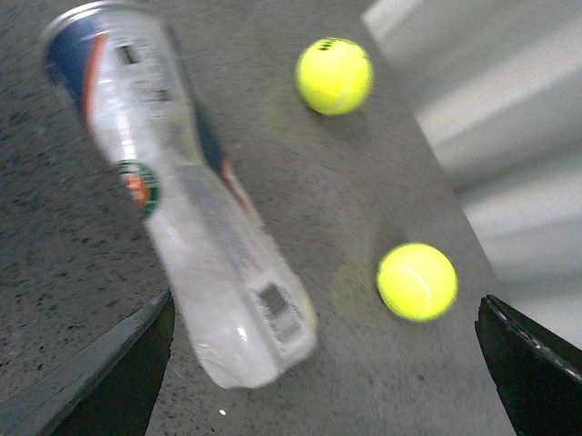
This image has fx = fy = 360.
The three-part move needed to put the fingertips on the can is 9.5 cm left, 5.4 cm up and 11.3 cm forward.
